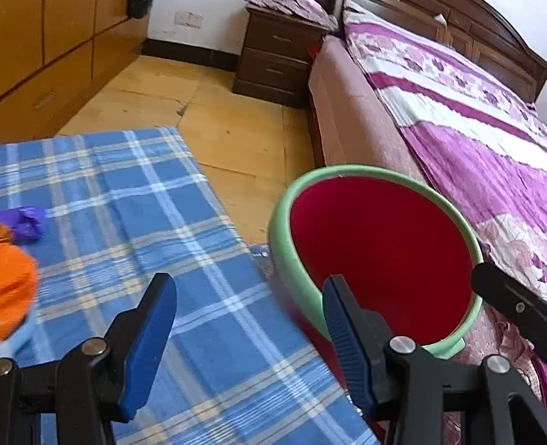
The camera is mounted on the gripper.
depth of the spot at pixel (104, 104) Depth: 140.7 centimetres.
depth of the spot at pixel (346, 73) Depth: 123.8 centimetres.
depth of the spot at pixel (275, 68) Depth: 171.2 centimetres.
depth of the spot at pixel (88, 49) Depth: 114.0 centimetres.
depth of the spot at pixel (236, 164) Depth: 136.0 centimetres.
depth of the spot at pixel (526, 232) Depth: 53.0 centimetres.
